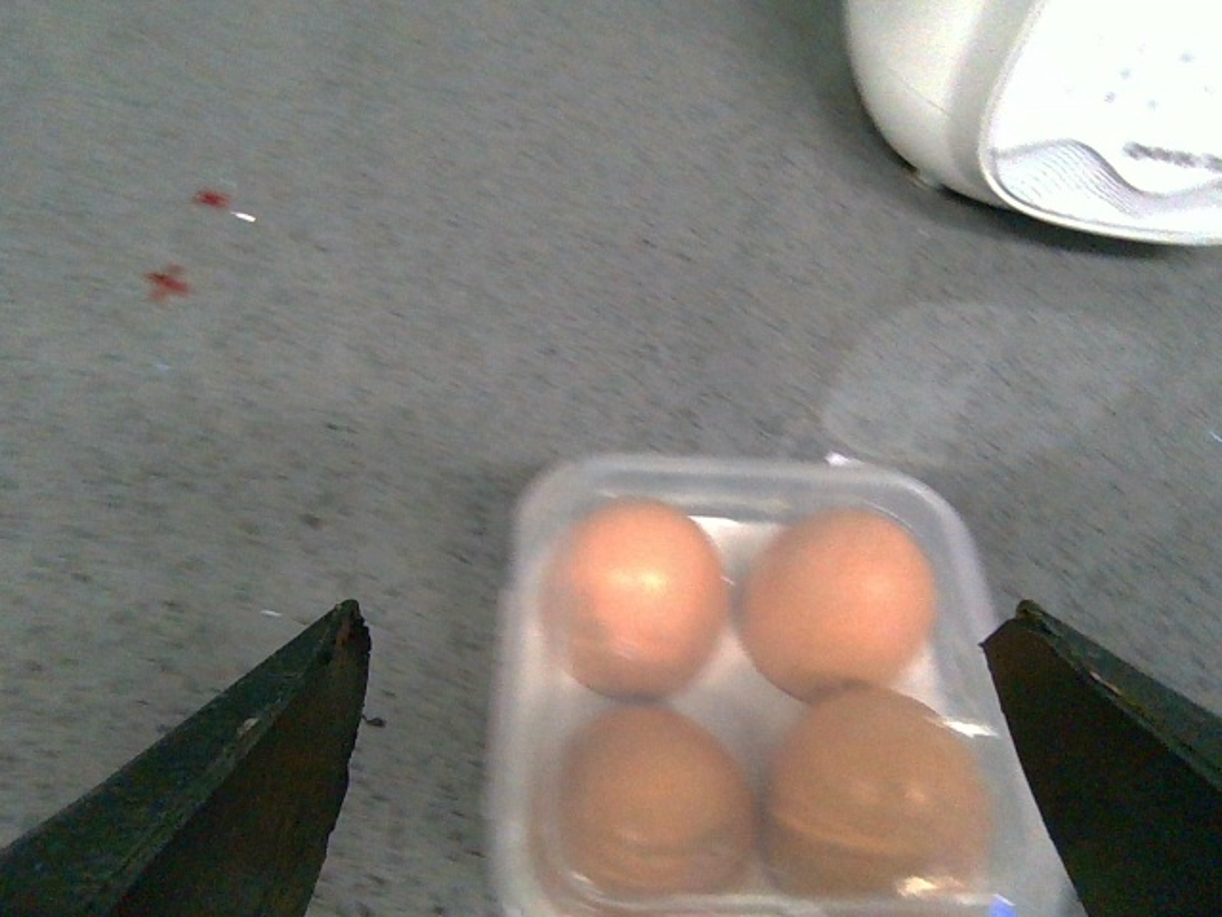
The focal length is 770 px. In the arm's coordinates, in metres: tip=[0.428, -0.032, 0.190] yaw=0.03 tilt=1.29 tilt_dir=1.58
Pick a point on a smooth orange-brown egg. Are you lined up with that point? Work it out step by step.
Smooth orange-brown egg: pixel (634, 587)
Where the gripper would land if it went straight down: (639, 750)
Offset right in the image ≈ -0.001 m
Offset up in the image ≈ 0.030 m
Image right, in the arm's axes = (cos(yaw), sin(yaw)) = (cos(0.03), sin(0.03)) = (1.000, 0.030)
Image up, in the arm's axes = (-sin(yaw), cos(yaw)) = (-0.030, 1.000)
Move = offset right × image right + offset up × image up = -0.001 × (1.000, 0.030) + 0.030 × (-0.030, 1.000) = (-0.002, 0.030) m
New position = tip + move = (0.428, -0.032) + (-0.002, 0.030) = (0.426, -0.002) m
Length of the move = √((-0.002)² + 0.030²) = 0.030 m
Lined up (within 0.02 m)? 0.030 ≥ 0.02, so no
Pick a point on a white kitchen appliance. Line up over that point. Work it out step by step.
White kitchen appliance: pixel (1072, 113)
Where the gripper would land if it went straight down: (639, 750)
Offset right in the image ≈ 0.158 m
Offset up in the image ≈ 0.225 m
Image right, in the arm's axes = (cos(yaw), sin(yaw)) = (cos(0.03), sin(0.03)) = (1.000, 0.030)
Image up, in the arm's axes = (-sin(yaw), cos(yaw)) = (-0.030, 1.000)
Move = offset right × image right + offset up × image up = 0.158 × (1.000, 0.030) + 0.225 × (-0.030, 1.000) = (0.151, 0.230) m
New position = tip + move = (0.428, -0.032) + (0.151, 0.230) = (0.579, 0.198) m
Length of the move = √(0.151² + 0.230²) = 0.275 m
Already lined up (within 0.02 m)? 0.275 ≥ 0.02, so no
